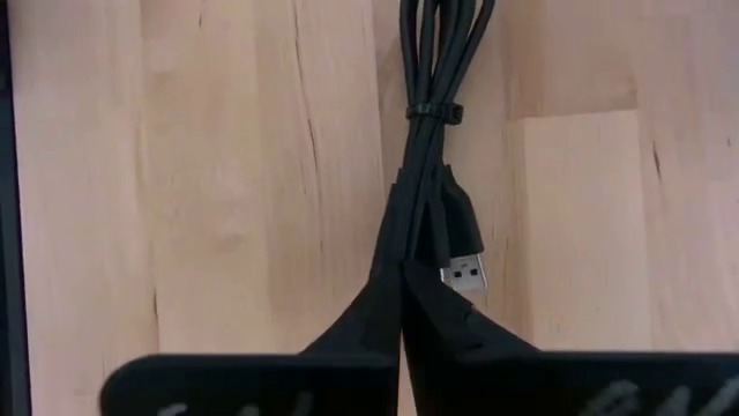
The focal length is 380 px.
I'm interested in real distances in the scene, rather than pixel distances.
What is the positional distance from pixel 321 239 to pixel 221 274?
0.132 feet

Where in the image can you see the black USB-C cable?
(430,138)

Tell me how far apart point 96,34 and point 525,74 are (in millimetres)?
161

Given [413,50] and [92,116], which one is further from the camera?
[92,116]

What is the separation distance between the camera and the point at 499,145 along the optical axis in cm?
13.1

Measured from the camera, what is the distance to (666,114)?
12.7 cm

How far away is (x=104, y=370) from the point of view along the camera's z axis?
14.2 cm

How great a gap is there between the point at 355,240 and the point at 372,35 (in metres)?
0.074

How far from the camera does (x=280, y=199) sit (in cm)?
13.7

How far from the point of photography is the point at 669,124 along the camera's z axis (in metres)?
0.127

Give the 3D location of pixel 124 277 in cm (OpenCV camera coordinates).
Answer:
(-9.3, 2.6, 14.2)

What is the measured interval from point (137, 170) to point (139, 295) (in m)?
0.047

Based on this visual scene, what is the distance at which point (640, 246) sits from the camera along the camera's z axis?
0.128 metres

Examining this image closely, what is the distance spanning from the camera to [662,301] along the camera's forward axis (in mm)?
128

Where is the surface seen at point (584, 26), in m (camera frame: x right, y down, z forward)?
(0.076, -0.064, 0.129)

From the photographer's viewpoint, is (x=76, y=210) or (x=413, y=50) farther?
(x=76, y=210)

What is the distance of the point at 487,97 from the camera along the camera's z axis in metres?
0.131
